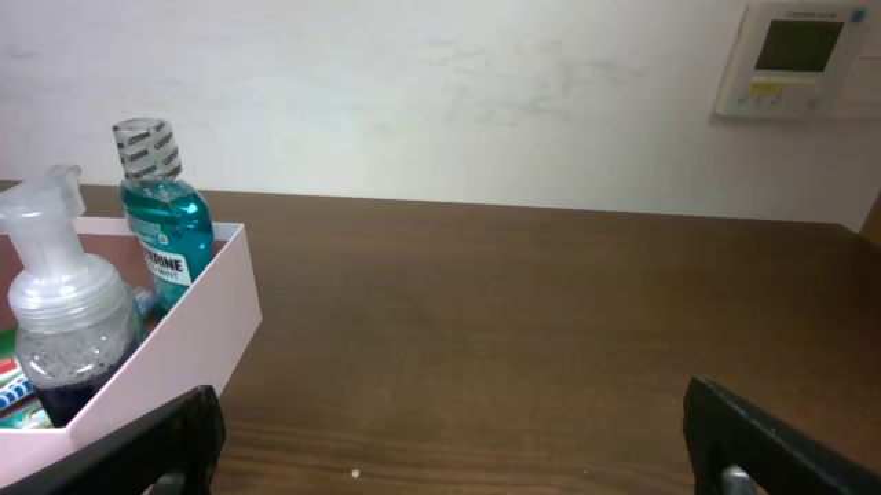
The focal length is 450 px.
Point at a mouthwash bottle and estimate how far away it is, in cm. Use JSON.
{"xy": [167, 208], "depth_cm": 29.3}
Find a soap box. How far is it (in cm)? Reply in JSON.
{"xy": [187, 355], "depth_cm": 27.0}
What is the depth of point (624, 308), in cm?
42.3
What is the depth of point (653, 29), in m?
0.51
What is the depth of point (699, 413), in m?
0.08
